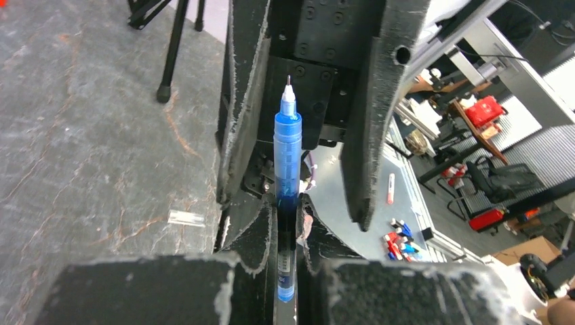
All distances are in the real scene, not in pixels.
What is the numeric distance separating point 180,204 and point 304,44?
0.860ft

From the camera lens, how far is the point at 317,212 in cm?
50.3

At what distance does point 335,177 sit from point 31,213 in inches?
18.62

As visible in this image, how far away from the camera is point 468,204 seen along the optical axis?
3950mm

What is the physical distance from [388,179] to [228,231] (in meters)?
0.522

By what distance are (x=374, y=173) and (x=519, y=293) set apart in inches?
34.91

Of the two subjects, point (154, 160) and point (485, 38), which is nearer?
point (154, 160)

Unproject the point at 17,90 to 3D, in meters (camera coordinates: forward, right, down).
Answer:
(0.302, -0.285, -0.076)

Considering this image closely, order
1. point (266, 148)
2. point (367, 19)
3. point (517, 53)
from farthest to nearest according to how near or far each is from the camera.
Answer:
point (517, 53), point (266, 148), point (367, 19)

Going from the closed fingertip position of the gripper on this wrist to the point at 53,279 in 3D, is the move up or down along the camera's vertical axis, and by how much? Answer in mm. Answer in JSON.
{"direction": "down", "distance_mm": 76}

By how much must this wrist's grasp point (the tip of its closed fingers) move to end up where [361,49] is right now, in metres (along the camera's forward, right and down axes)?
(0.008, 0.039, -0.080)

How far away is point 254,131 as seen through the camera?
0.138 meters

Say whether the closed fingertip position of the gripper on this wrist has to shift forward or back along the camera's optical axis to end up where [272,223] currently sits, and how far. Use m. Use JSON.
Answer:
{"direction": "back", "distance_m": 0.044}

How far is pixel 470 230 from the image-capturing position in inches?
141.68

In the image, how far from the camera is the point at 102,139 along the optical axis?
1.086ft

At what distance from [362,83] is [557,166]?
4100 millimetres

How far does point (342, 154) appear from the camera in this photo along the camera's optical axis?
0.501ft

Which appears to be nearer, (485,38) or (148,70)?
(148,70)

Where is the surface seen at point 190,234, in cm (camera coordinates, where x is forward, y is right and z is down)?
(33.3, -11.6, 8.1)

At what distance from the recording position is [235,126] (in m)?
0.113

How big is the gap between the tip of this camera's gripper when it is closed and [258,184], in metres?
0.294

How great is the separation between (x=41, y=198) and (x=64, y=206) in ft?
0.063

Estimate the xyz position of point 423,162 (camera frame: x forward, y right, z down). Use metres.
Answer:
(3.910, 1.757, -0.016)

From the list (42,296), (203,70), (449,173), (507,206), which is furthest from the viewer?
(449,173)

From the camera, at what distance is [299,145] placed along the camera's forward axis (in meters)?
0.104

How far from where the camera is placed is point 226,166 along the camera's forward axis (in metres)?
0.106

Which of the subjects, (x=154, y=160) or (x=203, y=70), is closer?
(x=154, y=160)
